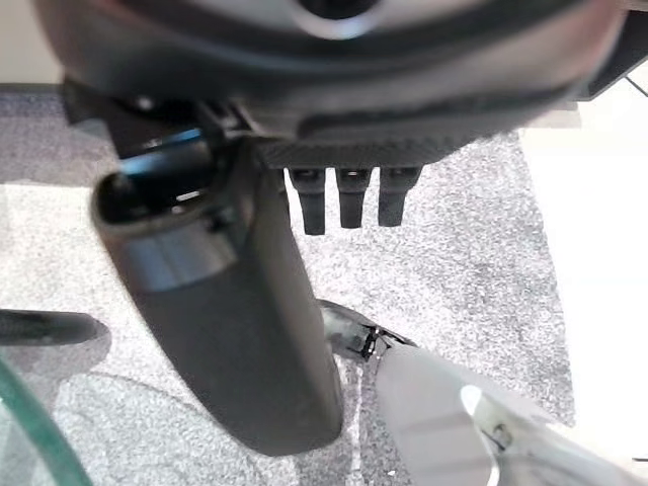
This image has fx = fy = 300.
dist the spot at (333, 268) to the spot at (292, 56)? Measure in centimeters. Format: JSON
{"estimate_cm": 41.4}
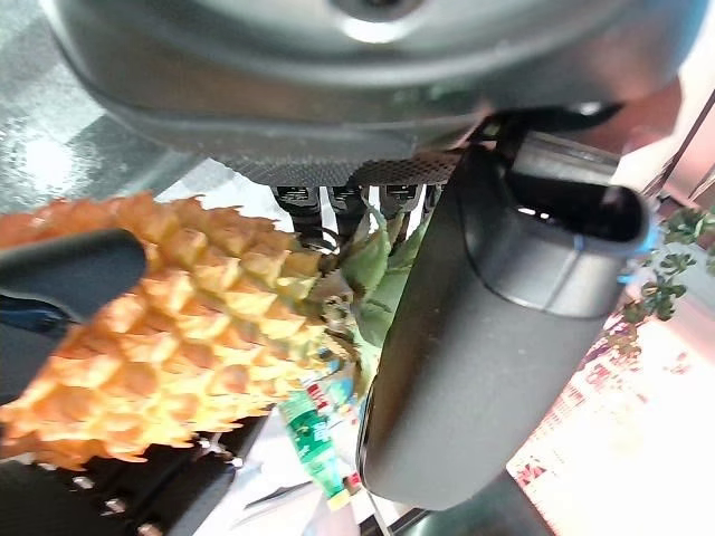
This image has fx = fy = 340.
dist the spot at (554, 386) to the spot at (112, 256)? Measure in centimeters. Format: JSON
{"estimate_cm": 9.9}
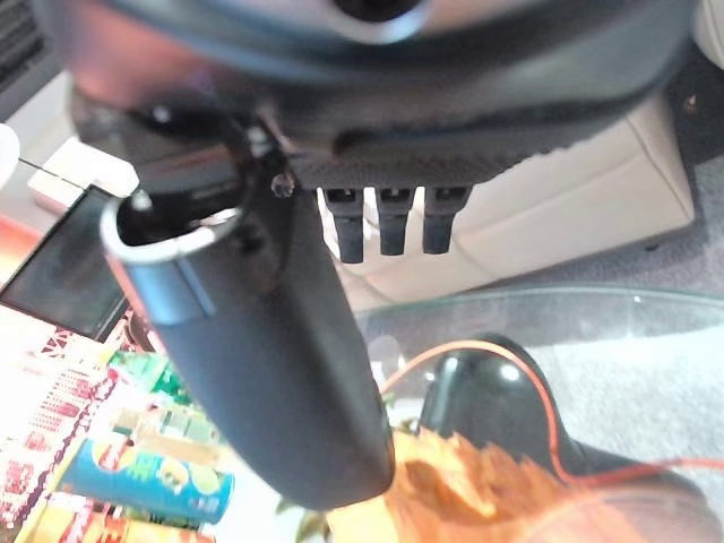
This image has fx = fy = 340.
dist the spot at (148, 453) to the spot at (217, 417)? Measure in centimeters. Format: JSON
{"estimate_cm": 44.3}
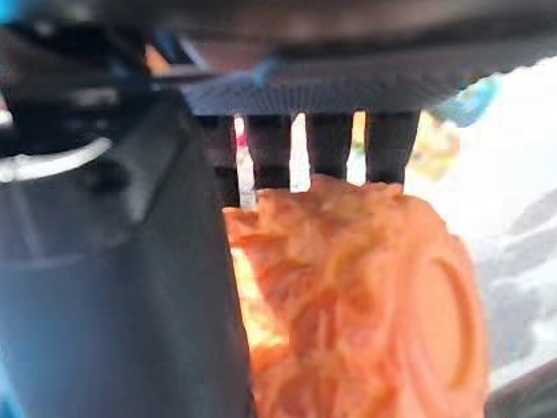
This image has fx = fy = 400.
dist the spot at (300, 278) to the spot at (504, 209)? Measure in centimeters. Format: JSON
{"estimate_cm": 34.7}
